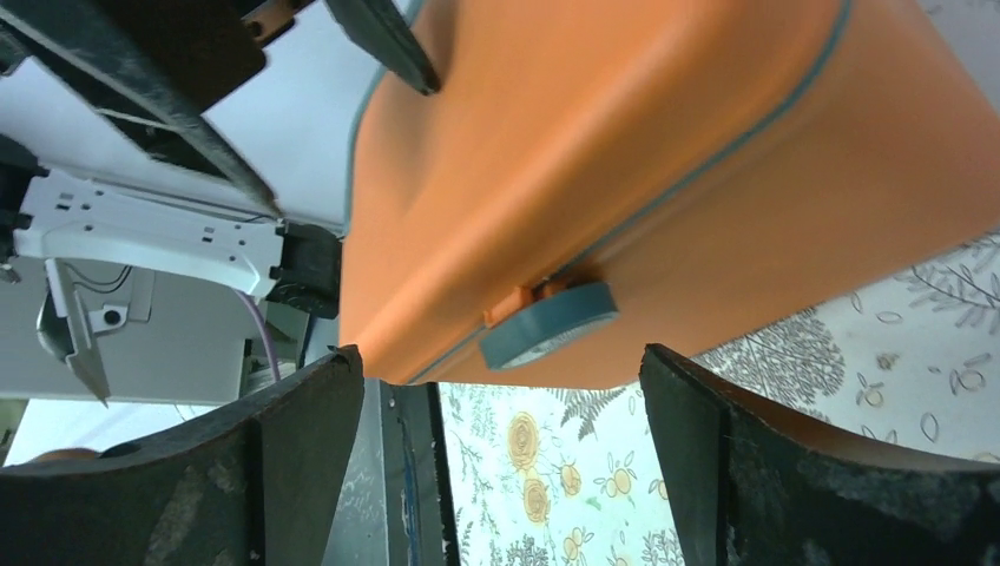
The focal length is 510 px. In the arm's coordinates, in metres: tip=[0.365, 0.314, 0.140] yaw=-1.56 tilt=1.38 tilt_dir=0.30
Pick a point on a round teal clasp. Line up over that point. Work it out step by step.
Round teal clasp: at (548, 324)
Spot straight below the gripper: (502, 351)
Gap right in the image ≈ 0.020 m
Gap up in the image ≈ 0.003 m
Image right, in the arm's axes = (cos(yaw), sin(yaw)) = (cos(-1.56), sin(-1.56)) = (0.011, -1.000)
Image up, in the arm's axes = (-sin(yaw), cos(yaw)) = (1.000, 0.011)
Move = gap right × image right + gap up × image up = 0.020 × (0.011, -1.000) + 0.003 × (1.000, 0.011) = (0.003, -0.020) m
New position = tip + move = (0.365, 0.314) + (0.003, -0.020) = (0.368, 0.294) m
Length of the move = √(0.003² + (-0.020)²) = 0.02022 m
Already lined up (within 0.02 m)? 0.02022 ≥ 0.02, so no
